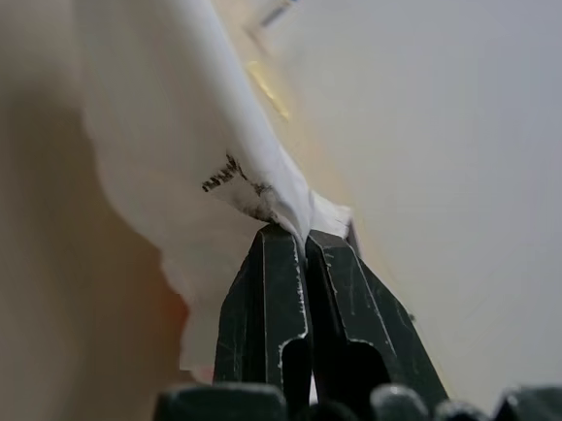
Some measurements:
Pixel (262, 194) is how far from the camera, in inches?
3.1 in.
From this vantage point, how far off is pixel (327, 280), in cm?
6.8 cm.
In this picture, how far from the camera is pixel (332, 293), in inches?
2.6 in.
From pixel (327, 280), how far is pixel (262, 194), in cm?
2.3 cm.
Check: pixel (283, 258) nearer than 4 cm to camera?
No.
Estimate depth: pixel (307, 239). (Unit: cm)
8.0 cm.
